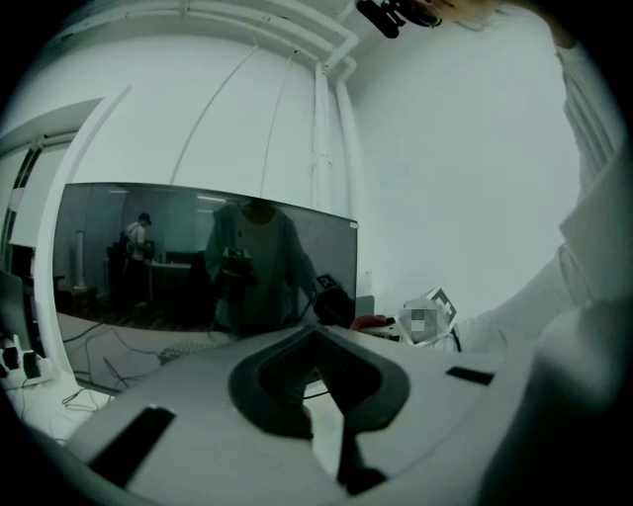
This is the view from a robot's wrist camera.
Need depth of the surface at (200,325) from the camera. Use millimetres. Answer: Roughly 173 mm.
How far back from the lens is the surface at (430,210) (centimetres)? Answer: That's 58 cm.
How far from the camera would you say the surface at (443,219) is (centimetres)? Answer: Maybe 53 cm.
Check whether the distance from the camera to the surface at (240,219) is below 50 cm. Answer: yes
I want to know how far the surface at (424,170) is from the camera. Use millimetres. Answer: About 592 mm.
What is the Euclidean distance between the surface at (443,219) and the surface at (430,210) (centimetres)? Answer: It comes to 8 cm.
